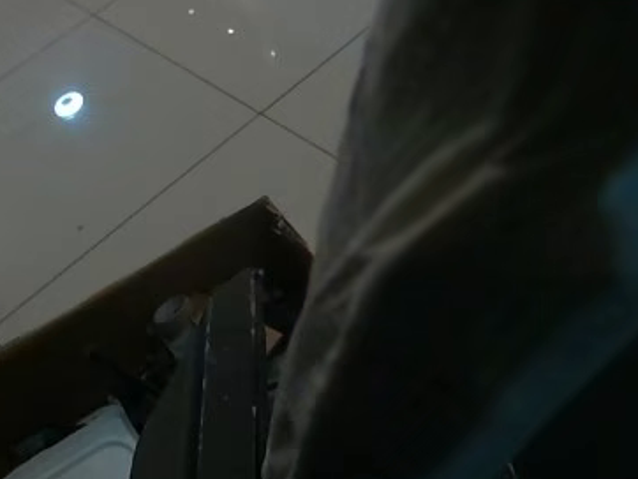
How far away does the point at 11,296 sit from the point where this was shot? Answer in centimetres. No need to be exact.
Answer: roughly 101 centimetres
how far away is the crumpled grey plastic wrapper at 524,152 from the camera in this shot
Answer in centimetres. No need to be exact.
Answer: roughly 6 centimetres
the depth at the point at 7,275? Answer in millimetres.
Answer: roughly 1040 millimetres
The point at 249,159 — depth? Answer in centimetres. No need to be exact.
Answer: roughly 108 centimetres
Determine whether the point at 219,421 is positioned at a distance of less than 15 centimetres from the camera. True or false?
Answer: true
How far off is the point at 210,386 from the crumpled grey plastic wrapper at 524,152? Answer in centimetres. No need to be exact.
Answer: roughly 4 centimetres
